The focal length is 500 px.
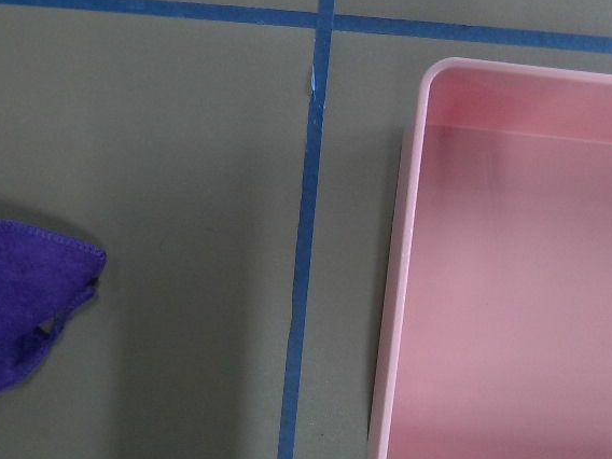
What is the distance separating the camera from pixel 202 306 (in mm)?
326

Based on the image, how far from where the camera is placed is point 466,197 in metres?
0.31

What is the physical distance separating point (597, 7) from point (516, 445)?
0.28m

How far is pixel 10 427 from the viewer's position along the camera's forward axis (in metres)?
0.34

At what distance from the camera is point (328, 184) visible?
31.8cm

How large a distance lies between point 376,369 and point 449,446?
7.3 cm

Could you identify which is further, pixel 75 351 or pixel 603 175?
pixel 75 351

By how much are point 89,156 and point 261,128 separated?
112 millimetres

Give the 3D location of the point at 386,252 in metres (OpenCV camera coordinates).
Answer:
(0.051, 0.015, 0.318)

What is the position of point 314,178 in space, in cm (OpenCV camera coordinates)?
(0.5, -3.3, 31.9)

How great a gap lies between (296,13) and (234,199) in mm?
124

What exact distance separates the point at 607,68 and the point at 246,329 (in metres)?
0.28

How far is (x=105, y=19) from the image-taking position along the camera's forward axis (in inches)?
12.58

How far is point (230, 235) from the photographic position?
323 mm

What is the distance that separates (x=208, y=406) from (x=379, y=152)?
0.653 feet

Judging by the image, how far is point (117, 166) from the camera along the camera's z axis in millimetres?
324

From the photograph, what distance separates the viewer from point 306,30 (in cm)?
31.4

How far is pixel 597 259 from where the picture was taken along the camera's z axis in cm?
30.8

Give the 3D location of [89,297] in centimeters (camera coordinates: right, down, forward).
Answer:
(-14.1, 4.5, 32.9)
